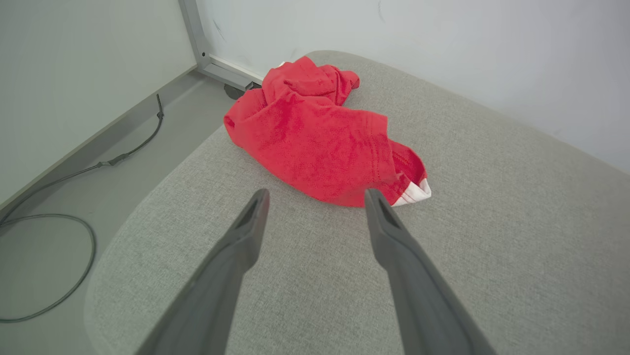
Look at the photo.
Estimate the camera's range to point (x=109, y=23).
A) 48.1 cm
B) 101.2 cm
A
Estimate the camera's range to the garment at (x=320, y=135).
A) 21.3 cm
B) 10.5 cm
A
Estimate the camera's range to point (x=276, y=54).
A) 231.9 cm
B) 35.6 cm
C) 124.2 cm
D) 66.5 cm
D
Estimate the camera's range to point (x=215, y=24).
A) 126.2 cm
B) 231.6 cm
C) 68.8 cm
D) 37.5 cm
C
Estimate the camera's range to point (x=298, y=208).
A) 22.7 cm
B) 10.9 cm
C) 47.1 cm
A
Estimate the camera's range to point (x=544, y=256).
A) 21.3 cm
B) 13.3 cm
A
